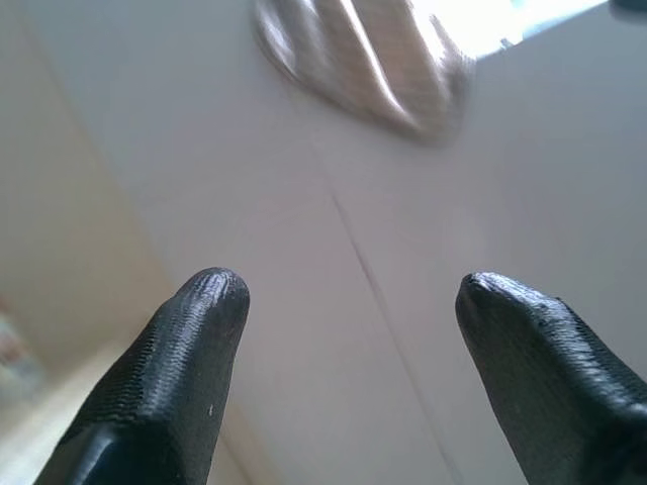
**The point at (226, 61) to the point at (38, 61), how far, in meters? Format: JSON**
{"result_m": 0.183}

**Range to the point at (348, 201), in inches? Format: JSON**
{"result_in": 16.4}

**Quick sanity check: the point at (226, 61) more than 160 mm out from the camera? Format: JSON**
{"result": true}

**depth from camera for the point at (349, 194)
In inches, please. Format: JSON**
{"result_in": 16.3}

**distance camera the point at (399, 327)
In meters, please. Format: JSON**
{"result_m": 0.445}

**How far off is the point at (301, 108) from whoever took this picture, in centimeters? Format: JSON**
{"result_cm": 39.6}

